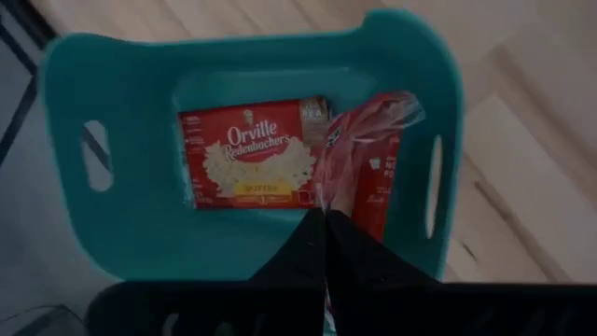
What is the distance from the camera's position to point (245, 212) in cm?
31.2

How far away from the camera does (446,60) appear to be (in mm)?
129

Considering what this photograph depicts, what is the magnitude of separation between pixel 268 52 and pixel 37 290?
276.4 cm

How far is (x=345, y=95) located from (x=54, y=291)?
2.618 meters

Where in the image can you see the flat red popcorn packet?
(359, 159)

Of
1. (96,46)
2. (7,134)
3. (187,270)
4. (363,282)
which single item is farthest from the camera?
(7,134)

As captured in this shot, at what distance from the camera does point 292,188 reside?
0.284 meters

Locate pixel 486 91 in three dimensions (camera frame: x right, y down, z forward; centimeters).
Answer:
(14.1, -6.1, 22.8)

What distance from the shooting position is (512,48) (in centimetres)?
21.7

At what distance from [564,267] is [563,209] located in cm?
4.9

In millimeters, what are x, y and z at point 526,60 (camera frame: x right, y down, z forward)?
(163, -80, 215)

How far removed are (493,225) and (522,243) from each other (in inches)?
1.02

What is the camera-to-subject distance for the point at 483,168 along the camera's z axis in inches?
9.44

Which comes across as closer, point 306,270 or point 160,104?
point 306,270

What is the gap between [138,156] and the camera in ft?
0.928

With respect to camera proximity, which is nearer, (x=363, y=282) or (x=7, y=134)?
(x=363, y=282)

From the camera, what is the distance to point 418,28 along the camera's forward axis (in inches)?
5.02

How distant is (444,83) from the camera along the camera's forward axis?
143 mm
